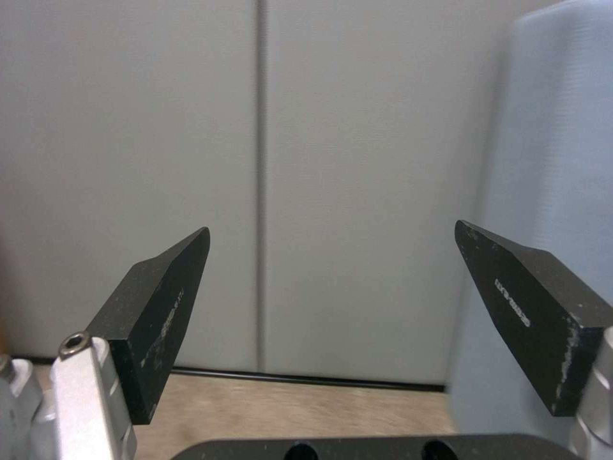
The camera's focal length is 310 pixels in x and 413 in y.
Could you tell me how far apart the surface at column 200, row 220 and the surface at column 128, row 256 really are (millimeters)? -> Around 135 millimetres.
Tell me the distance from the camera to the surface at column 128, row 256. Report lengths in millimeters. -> Around 500 millimetres.
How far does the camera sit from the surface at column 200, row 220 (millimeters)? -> Around 473 millimetres.
